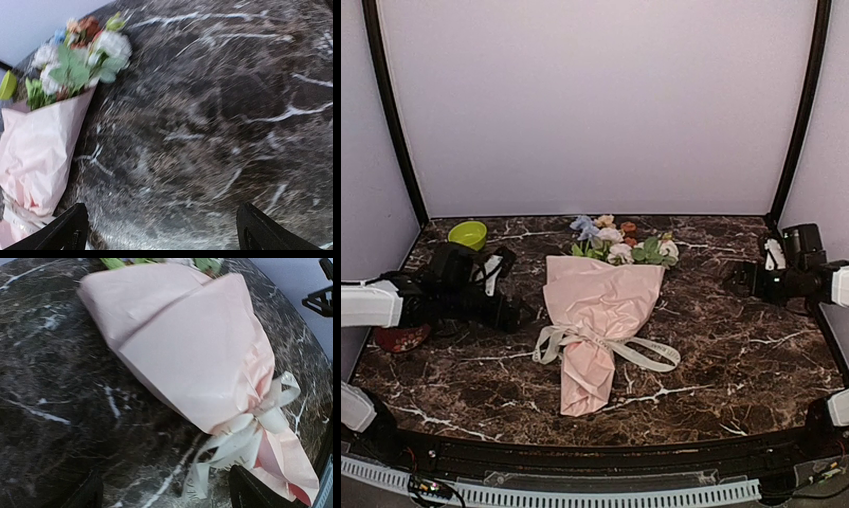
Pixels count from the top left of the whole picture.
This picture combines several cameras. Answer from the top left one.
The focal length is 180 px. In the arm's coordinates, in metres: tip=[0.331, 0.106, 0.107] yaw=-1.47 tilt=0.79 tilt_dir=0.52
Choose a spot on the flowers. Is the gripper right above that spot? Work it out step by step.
Flowers: pixel (78, 62)
Going straight down, the gripper lands at: (197, 194)
Error right in the image ≈ -0.160 m
Error up in the image ≈ 0.183 m
Image right, in the arm's axes = (cos(yaw), sin(yaw)) = (cos(-1.47), sin(-1.47)) = (0.101, -0.995)
Image up, in the arm's axes = (-sin(yaw), cos(yaw)) = (0.995, 0.101)
Move = error right × image right + error up × image up = -0.160 × (0.101, -0.995) + 0.183 × (0.995, 0.101) = (0.166, 0.178) m
Goal = tip + move = (0.331, 0.106) + (0.166, 0.178) = (0.497, 0.284) m
Distance to move = √(0.166² + 0.178²) = 0.243 m
Lined up (within 0.02 m)? 0.243 ≥ 0.02, so no
